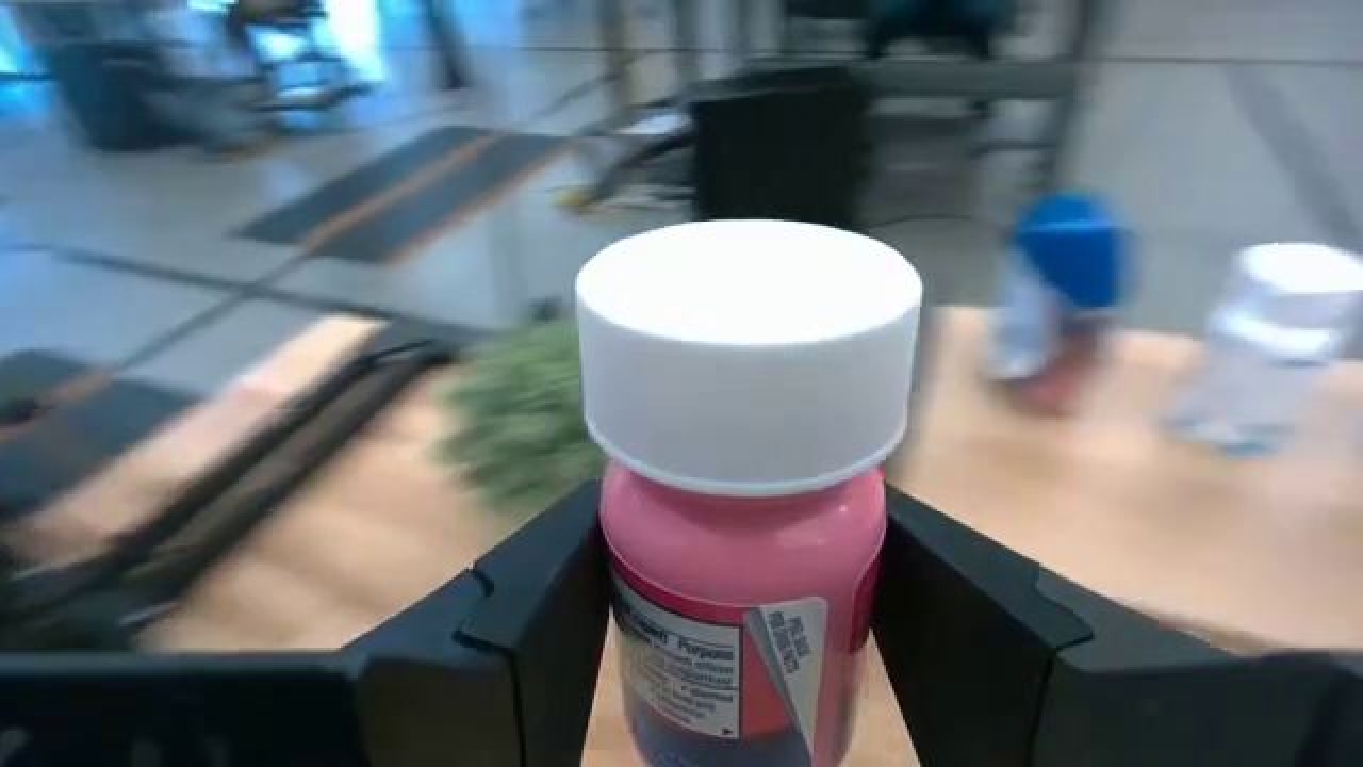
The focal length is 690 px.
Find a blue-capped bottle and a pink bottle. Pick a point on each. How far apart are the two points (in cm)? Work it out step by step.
Blue-capped bottle: pixel (1068, 269), depth ≈ 29.5 cm
Pink bottle: pixel (750, 316), depth ≈ 6.9 cm
Offset across the image ≈ 16.7 cm
Depth offset = 29.5 − 6.9 = 22.6 cm
Distance = √(offset across the image² + depth offset²) = √(16.7² + 22.6²) = 28.1 cm
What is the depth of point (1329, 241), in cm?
213.9
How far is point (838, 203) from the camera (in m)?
2.357
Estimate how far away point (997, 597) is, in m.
0.068
